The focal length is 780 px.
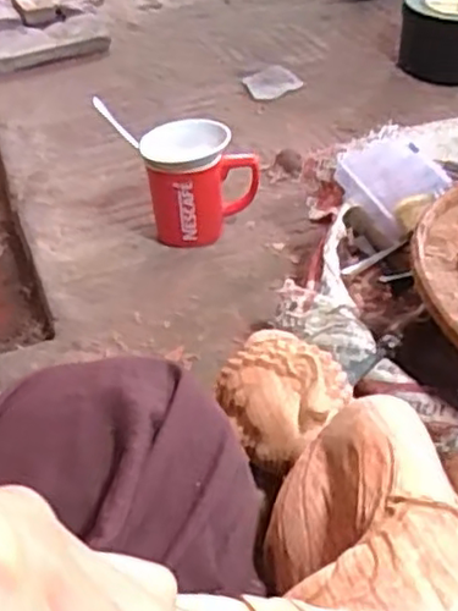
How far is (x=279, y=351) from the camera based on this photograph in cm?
43.6

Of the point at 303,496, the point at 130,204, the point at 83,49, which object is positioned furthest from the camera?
the point at 83,49

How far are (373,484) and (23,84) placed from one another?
1012mm

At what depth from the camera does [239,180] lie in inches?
34.26

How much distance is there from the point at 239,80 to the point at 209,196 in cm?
41.4

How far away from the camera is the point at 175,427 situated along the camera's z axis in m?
0.346

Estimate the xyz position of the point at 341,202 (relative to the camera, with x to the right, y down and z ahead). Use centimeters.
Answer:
(10.4, -9.6, 73.3)

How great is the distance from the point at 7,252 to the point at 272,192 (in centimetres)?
30.8

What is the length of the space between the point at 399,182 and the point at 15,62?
0.759 meters

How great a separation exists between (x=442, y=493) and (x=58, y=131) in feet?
2.778

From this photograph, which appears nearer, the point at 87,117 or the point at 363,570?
the point at 363,570

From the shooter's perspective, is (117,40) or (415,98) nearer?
(415,98)

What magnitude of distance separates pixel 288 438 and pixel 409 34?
2.725 ft

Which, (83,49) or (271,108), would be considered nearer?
(271,108)

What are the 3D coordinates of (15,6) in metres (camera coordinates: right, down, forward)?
(-0.398, -0.557, 1.411)

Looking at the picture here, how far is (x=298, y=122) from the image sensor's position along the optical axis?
1003 mm

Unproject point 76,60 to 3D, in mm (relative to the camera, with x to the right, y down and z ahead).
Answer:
(-243, -391, 1217)

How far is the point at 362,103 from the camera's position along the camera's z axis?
1039mm

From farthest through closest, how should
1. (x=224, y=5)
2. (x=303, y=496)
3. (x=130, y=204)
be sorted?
(x=224, y=5) > (x=130, y=204) > (x=303, y=496)

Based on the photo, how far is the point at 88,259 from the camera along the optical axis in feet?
2.592

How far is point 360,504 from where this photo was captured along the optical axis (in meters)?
0.312

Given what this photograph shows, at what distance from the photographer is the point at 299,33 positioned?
4.194 ft

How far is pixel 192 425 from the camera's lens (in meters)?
0.352
